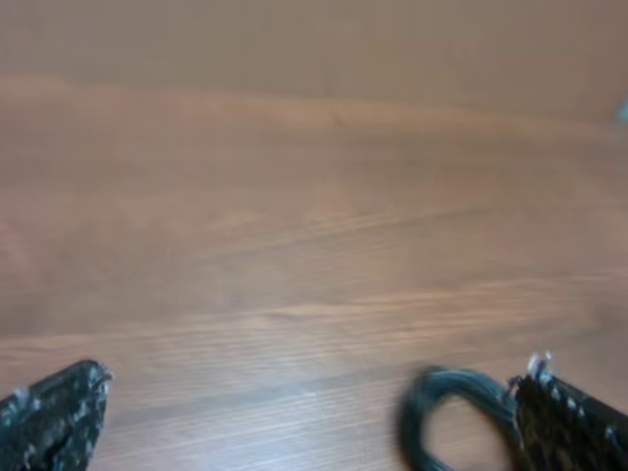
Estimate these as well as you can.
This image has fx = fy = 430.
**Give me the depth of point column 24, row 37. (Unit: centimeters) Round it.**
50 centimeters.

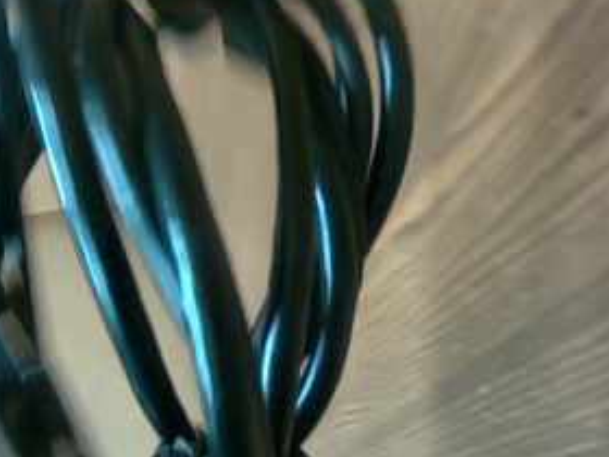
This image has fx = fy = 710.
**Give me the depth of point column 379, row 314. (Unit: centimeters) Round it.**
36 centimeters.

